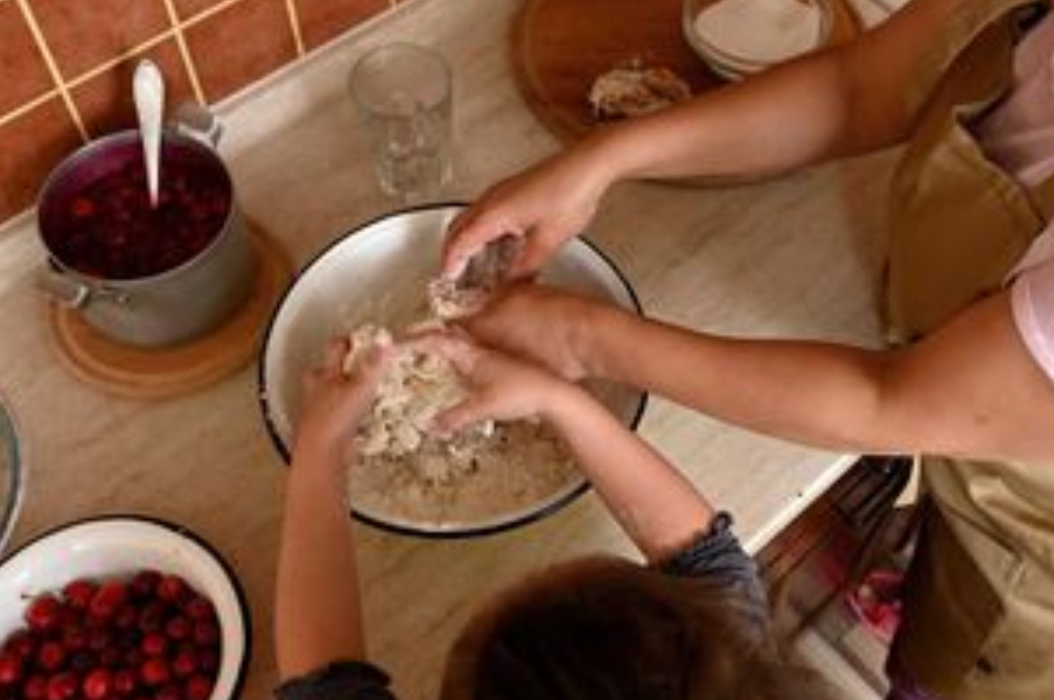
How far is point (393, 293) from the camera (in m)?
0.930
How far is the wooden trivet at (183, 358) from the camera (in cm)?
92.6
